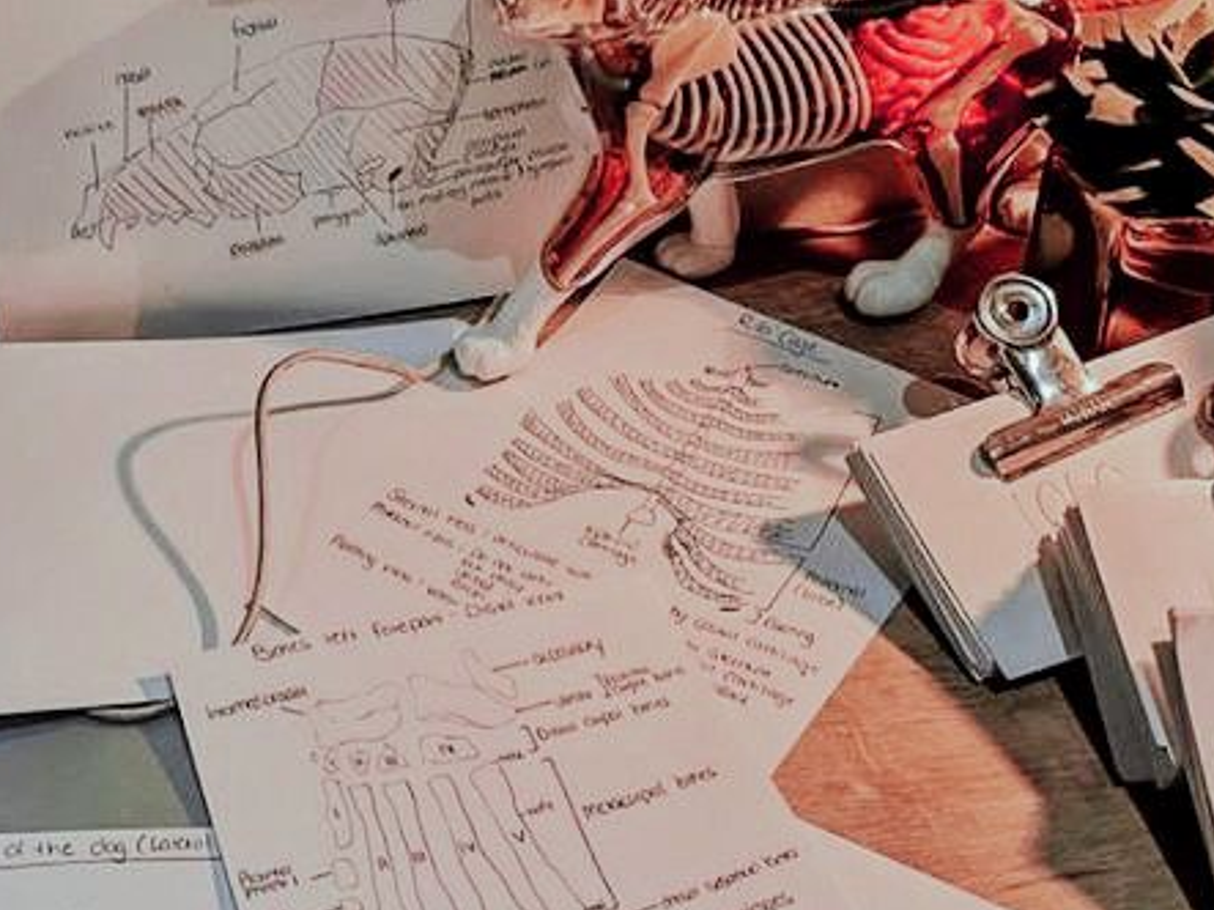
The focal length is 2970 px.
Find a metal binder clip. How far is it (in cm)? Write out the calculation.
Location: (1050, 379)
Endpoints: (971, 319), (1122, 431)
Apparent size = √((1122 − 971)² + (431 − 319)²) = 188 px
Physical size ≈ 4.8 cm
Distance = focal length × physical size / apparent size = 2970 × 4.8 / 188 = 75.8 cm
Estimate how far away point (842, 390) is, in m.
0.806
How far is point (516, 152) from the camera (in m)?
0.832
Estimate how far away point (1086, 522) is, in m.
0.723
